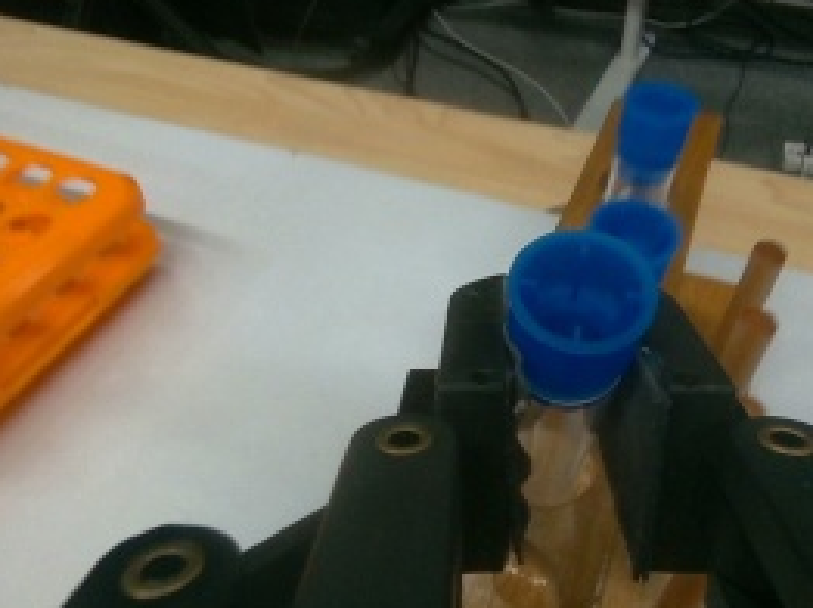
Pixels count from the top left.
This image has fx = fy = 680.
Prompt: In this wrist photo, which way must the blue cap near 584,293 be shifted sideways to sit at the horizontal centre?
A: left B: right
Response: A

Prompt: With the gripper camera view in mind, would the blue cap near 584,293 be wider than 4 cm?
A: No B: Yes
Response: A

